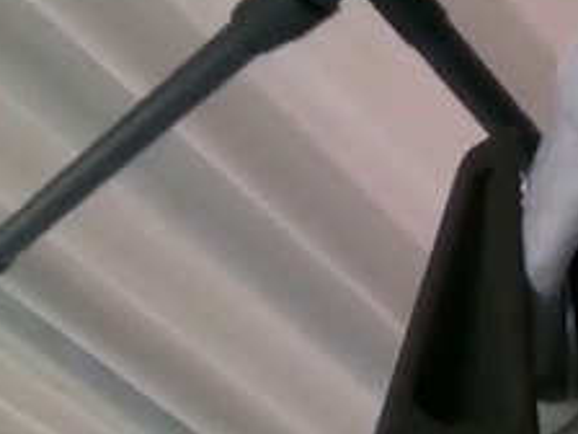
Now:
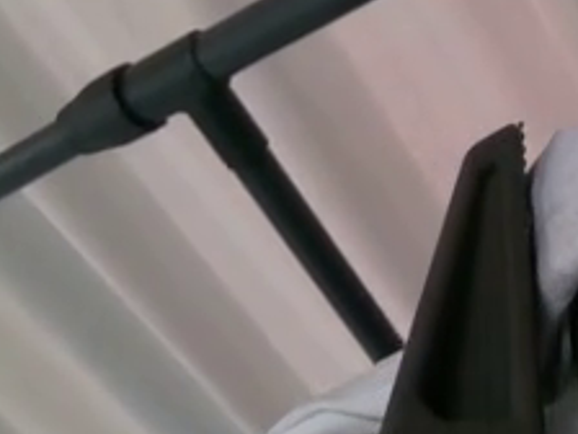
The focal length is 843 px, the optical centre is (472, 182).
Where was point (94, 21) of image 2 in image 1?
out of view
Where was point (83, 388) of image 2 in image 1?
[261, 313]
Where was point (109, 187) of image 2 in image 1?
[253, 117]
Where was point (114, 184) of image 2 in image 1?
[258, 114]
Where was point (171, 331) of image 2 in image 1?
[333, 249]
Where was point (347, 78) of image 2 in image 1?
out of view
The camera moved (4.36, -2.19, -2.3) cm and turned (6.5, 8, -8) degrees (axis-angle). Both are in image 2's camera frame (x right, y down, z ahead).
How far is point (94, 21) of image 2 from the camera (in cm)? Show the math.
In image 1: out of view, so can't triangulate
Depth by eye ≈ 115.6 cm
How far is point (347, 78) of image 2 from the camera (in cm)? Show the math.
In image 1: out of view, so can't triangulate
Depth by eye ≈ 117.8 cm
